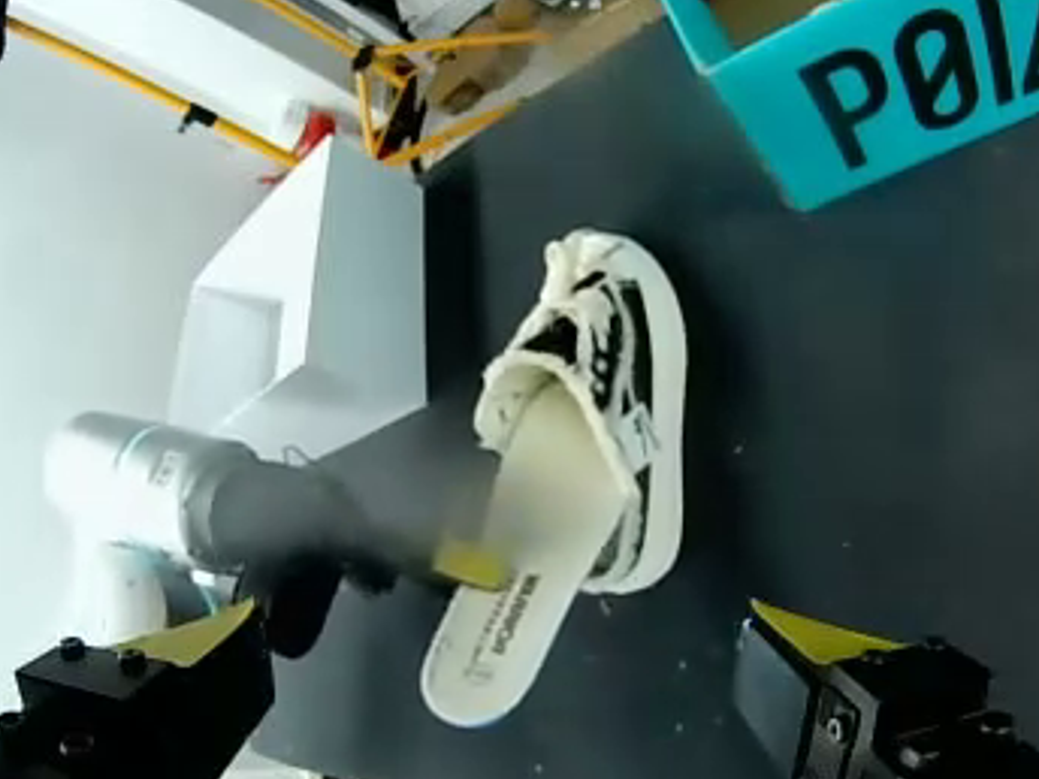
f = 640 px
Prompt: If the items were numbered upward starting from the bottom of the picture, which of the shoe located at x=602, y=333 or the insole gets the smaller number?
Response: the insole

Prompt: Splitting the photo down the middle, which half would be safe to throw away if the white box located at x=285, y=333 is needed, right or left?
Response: right

